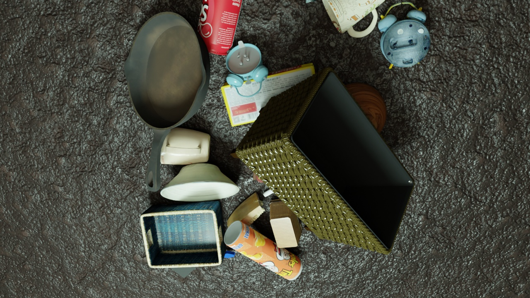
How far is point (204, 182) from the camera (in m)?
0.845
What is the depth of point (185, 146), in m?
0.797
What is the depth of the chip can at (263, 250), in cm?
92.3
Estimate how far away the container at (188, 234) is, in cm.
93.9
